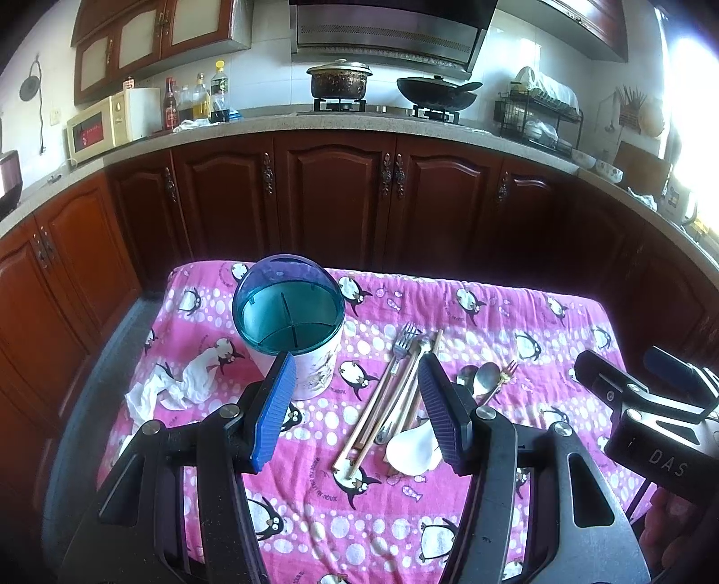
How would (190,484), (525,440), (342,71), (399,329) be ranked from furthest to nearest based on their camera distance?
(342,71), (399,329), (190,484), (525,440)

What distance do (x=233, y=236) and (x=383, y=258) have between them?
59.3 centimetres

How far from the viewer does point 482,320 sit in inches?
16.37

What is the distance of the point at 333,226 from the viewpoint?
974 millimetres

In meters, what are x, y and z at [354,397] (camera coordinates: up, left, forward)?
(-0.131, 0.001, 0.331)

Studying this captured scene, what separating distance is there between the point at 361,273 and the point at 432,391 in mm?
358

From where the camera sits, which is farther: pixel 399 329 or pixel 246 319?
pixel 399 329

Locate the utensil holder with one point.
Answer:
(295, 324)

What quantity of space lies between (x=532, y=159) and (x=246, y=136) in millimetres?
1002

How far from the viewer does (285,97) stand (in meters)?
1.09

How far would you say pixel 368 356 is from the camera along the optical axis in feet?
1.26

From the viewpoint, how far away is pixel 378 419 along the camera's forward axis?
306mm

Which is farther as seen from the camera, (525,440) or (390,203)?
(390,203)

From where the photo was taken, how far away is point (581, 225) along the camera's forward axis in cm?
79.7

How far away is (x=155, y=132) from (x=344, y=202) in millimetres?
1116

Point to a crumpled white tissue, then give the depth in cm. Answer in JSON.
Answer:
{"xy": [180, 384], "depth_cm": 28.9}

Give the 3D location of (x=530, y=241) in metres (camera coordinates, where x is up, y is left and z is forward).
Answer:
(0.224, -0.752, 0.999)

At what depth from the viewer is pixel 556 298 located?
0.42 meters

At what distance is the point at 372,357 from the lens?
38.1 cm
